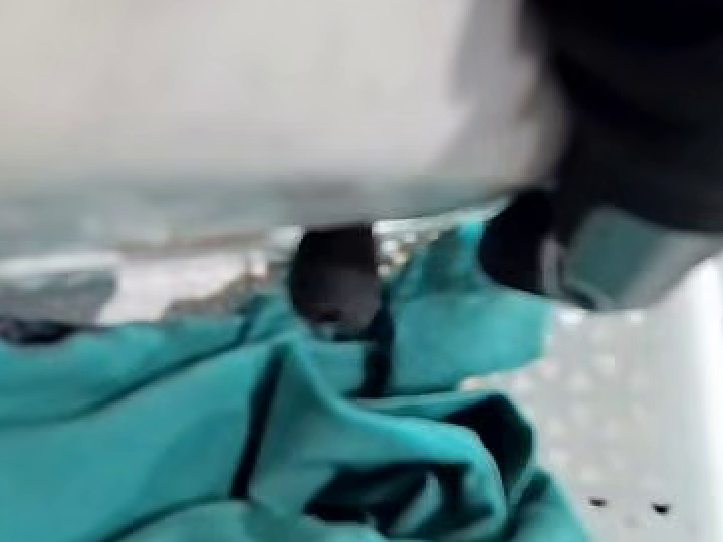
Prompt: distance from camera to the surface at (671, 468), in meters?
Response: Its depth is about 0.200 m.

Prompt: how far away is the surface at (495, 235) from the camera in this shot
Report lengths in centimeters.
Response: 10.1 cm.

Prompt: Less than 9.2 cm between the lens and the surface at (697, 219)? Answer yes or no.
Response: yes

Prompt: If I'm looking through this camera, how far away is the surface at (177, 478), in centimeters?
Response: Depth: 13.9 cm.

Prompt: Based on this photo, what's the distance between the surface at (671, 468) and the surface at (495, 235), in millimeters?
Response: About 139 mm, straight-line.

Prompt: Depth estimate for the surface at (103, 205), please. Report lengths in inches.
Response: 2.4 in or so.

